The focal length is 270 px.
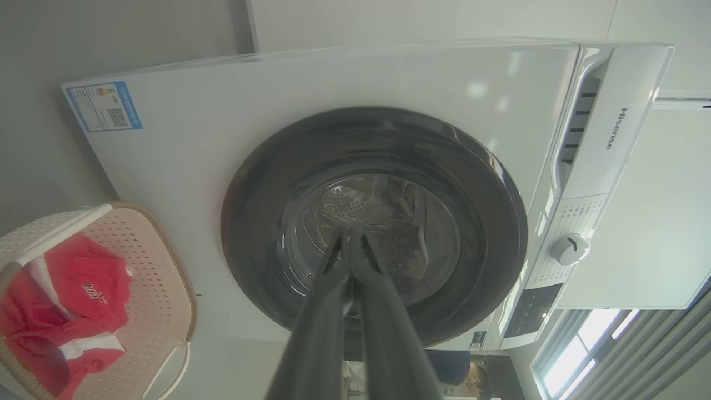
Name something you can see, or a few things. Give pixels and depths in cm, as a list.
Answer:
- basket (161, 278): 48.8 cm

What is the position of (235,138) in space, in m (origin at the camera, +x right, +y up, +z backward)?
(-0.174, 0.108, -0.392)

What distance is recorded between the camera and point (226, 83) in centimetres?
35.4

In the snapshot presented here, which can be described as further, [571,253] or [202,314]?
[202,314]

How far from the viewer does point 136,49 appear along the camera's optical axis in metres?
0.543

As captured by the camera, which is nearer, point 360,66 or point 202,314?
point 360,66

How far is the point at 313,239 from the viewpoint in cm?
51.0

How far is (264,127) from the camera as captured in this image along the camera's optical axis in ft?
1.237

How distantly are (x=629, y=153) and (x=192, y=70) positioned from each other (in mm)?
617

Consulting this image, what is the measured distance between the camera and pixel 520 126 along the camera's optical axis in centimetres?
34.4

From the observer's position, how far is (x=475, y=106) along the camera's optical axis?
33.4 centimetres

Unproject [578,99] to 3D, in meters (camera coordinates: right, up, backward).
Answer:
(0.282, 0.145, -0.333)

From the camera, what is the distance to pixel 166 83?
1.198 feet

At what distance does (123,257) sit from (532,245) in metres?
0.707

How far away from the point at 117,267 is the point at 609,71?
2.484 ft

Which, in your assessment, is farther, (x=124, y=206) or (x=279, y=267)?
(x=279, y=267)

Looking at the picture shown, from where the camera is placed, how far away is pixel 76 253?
1.296 feet

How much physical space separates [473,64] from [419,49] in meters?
0.066
